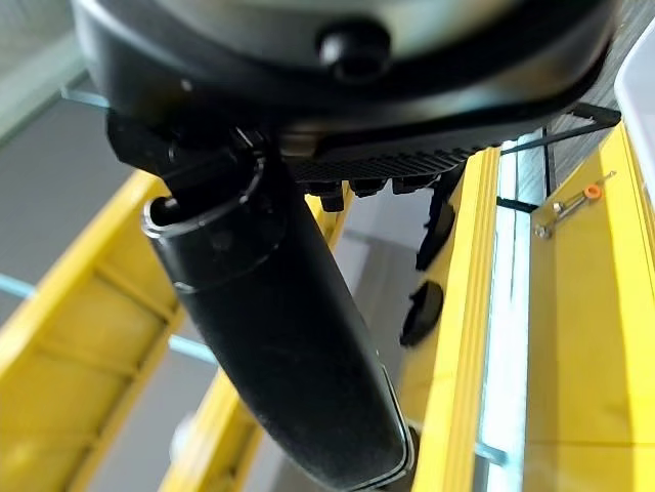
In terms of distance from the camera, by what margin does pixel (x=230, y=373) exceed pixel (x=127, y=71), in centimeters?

approximately 2.2 centimetres

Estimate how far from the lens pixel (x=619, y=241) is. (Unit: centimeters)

approximately 71.9 centimetres

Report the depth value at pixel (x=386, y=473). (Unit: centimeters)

approximately 8.6 centimetres

